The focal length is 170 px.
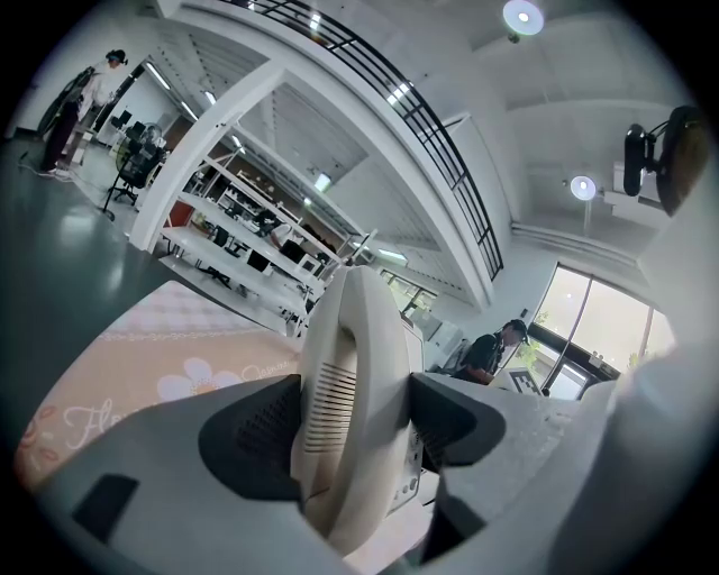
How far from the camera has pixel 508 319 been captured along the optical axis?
9.405ft

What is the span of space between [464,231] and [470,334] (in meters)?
2.315

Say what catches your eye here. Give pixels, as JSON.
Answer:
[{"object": "handset", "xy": [354, 404]}]

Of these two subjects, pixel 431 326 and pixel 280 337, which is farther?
pixel 431 326

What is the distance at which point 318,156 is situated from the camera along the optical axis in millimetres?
2720

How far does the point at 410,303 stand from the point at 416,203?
337.8 cm

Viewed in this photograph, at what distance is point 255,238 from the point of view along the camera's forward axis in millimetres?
1786

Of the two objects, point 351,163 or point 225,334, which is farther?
point 351,163

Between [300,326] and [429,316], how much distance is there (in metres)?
3.028

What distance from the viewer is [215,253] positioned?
1587 mm

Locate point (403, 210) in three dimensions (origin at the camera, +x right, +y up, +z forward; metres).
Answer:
(0.814, 1.360, 2.746)

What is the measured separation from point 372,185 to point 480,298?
305.1 cm

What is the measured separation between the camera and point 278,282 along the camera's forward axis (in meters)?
2.285

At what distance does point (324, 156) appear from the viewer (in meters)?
2.636

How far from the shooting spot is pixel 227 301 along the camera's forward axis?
74.65 inches

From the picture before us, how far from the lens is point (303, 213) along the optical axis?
5486 millimetres

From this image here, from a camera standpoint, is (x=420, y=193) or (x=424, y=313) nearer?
(x=420, y=193)

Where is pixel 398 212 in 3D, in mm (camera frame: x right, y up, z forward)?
(756, 1395, 2922)
